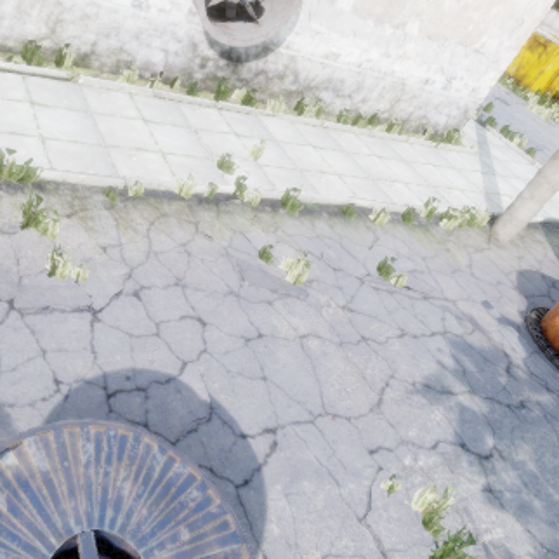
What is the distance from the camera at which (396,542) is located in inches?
224

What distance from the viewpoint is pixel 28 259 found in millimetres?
5869

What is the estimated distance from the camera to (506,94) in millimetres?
27084

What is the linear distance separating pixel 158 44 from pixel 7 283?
6679 millimetres

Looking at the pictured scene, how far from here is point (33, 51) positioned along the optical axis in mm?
8710

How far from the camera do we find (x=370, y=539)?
18.4 feet

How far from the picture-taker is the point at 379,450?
6.46m

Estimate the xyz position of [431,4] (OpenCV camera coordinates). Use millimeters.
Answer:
(3482, -6431, 12765)

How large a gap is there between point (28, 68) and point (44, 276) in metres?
4.88

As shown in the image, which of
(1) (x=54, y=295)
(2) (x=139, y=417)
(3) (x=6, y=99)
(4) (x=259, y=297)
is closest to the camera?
(2) (x=139, y=417)

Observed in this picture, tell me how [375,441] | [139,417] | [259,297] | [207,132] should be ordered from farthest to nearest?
[207,132] → [259,297] → [375,441] → [139,417]

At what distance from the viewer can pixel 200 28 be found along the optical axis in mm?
10396

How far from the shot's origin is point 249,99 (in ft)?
37.8

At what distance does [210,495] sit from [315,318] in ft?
12.4

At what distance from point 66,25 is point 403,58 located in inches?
325

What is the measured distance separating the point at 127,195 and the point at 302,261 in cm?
264

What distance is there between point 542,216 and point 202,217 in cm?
1050

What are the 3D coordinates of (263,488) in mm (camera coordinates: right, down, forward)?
(-197, 1852, 5396)

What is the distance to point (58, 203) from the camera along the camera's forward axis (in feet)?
22.2

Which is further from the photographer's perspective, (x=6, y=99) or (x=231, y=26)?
(x=231, y=26)

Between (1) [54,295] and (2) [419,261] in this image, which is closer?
(1) [54,295]

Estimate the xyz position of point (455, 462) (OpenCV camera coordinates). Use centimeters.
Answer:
(189, 197, 691)
